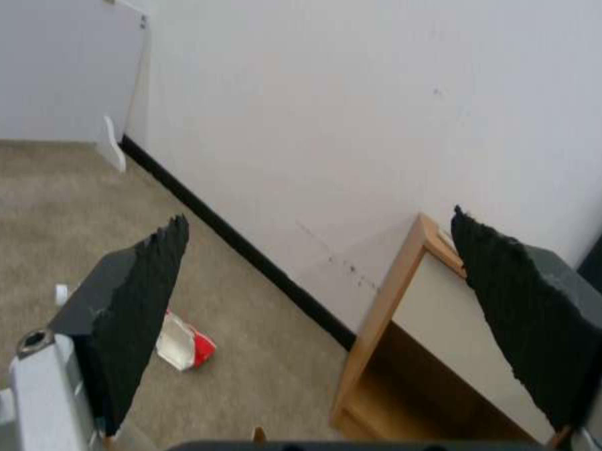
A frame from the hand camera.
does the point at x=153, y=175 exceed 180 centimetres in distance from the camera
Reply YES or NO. NO
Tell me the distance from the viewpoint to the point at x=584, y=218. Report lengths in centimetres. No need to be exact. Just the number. 87
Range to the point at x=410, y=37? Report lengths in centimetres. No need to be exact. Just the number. 93
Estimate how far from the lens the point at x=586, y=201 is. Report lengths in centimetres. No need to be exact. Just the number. 86
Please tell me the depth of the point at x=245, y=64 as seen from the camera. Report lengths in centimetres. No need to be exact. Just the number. 111
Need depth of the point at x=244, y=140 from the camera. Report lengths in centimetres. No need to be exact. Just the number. 116
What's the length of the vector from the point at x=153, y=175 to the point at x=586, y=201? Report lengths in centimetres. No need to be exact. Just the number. 142
